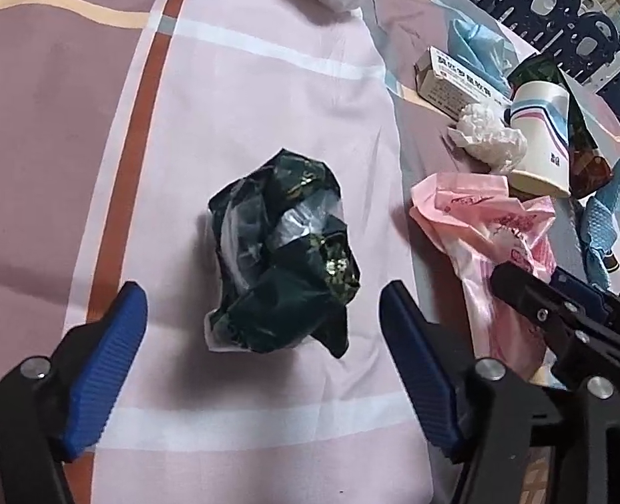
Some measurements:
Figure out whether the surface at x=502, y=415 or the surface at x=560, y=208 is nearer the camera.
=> surface at x=502, y=415
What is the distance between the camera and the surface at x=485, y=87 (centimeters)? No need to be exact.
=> 30
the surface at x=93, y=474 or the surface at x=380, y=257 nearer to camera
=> surface at x=93, y=474
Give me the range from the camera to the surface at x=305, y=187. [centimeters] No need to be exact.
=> 12
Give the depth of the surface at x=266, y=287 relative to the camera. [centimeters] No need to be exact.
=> 11
